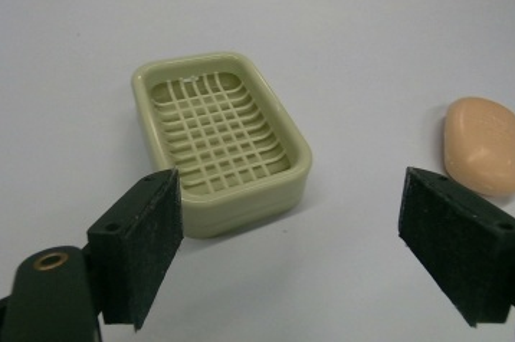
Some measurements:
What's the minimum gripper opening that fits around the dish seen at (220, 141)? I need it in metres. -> Approx. 0.084 metres.
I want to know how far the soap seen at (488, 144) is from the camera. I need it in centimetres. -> Approx. 21.0 centimetres.
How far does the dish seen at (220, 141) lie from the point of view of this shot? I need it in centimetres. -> Approx. 19.3 centimetres.
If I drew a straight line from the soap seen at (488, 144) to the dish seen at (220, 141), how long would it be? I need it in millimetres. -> Approx. 180 millimetres.
